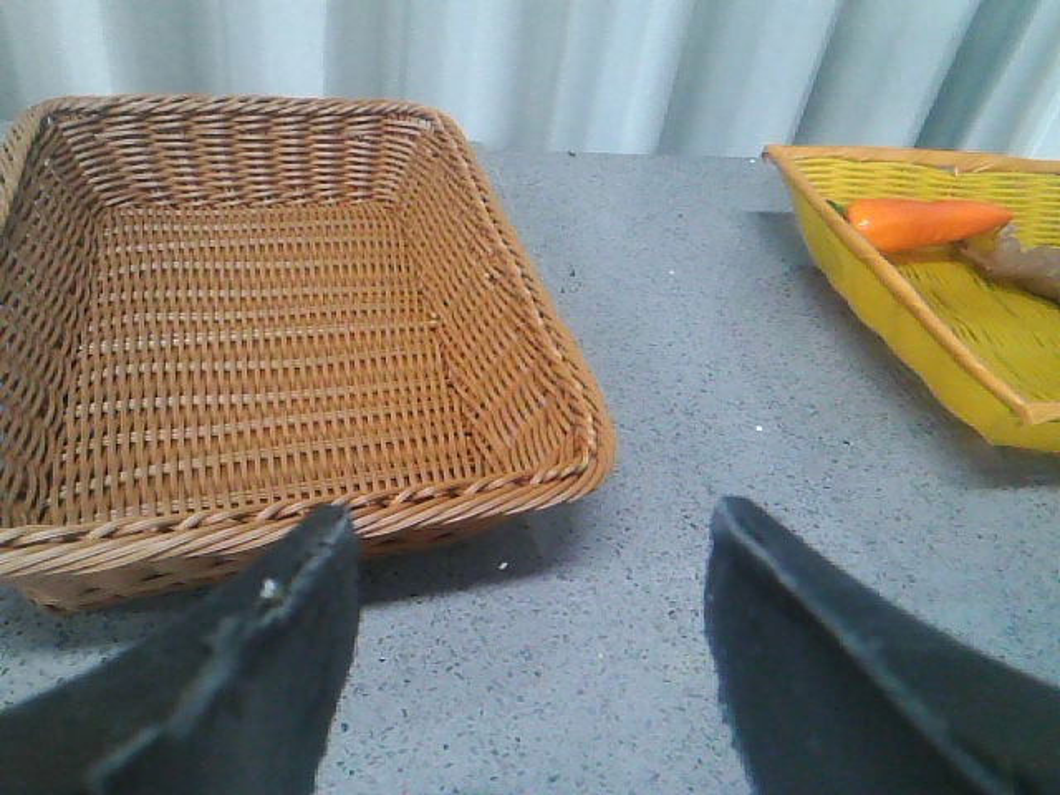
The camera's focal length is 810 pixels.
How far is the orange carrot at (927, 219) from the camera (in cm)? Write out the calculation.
Real span ≈ 3.0 cm
Opposite edges: (927, 201), (927, 244)
Span in pixels = 244 - 201 = 43 px
Distance = focal length × real span / span in pixels = 810 × 3.0 / 43 = 56.5 cm
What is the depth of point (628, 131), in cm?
70.8
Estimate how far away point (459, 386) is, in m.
0.388
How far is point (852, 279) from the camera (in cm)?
49.0
